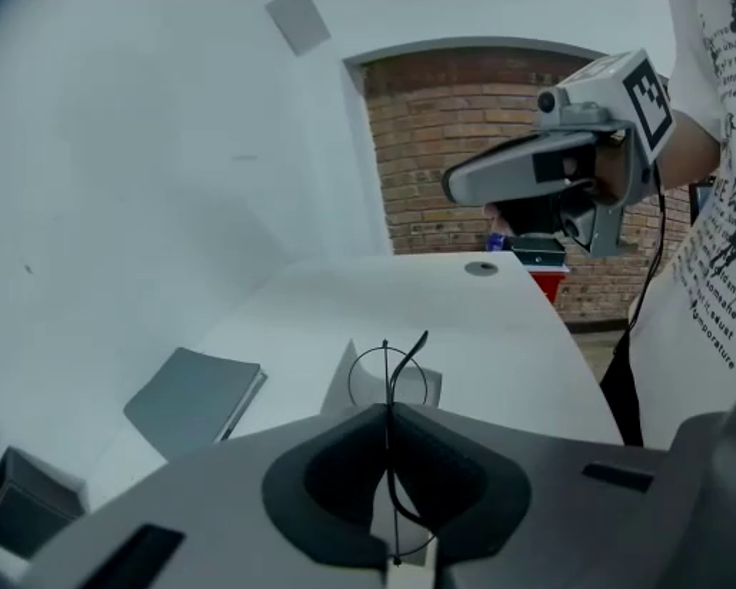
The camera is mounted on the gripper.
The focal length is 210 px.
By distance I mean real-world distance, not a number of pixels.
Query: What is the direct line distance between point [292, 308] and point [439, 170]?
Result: about 910 millimetres
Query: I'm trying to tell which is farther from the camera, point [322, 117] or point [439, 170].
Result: point [439, 170]
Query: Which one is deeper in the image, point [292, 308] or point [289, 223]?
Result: point [289, 223]
